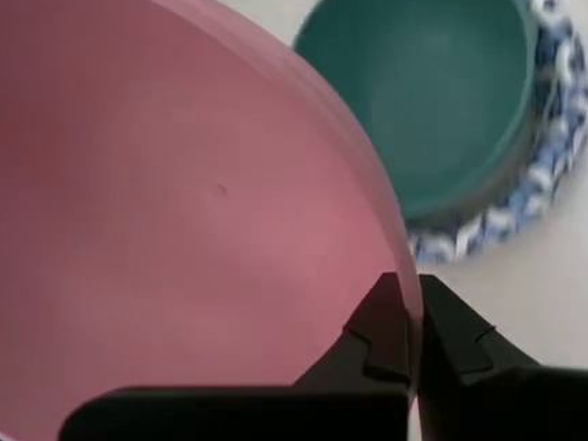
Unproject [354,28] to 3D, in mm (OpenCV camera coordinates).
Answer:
(42, -133, 301)

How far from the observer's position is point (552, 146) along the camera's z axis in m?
0.22

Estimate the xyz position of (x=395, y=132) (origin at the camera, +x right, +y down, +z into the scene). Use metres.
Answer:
(0.073, -0.063, 0.310)

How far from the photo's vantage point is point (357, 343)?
6.8 cm

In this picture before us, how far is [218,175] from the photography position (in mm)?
141

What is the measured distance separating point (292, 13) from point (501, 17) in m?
0.26

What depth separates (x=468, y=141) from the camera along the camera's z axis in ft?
0.90

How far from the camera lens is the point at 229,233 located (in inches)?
5.88

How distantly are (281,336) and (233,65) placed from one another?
83 mm

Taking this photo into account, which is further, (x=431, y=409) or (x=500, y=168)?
(x=500, y=168)

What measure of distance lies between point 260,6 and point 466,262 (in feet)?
1.14

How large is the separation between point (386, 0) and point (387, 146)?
98mm

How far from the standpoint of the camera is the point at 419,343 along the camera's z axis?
78 mm

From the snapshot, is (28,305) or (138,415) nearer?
(138,415)

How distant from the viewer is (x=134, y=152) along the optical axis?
147mm

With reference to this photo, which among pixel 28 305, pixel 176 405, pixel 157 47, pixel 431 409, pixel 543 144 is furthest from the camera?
pixel 543 144

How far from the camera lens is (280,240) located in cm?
14.0

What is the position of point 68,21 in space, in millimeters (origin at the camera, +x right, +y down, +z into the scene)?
(-55, -49, 117)

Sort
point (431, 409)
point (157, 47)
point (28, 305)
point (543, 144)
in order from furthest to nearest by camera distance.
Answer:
point (543, 144) > point (28, 305) > point (157, 47) > point (431, 409)

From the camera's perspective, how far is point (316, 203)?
0.12 m

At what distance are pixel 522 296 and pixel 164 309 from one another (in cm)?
23.8

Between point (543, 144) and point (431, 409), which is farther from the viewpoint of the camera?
point (543, 144)

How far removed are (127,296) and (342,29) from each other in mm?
229
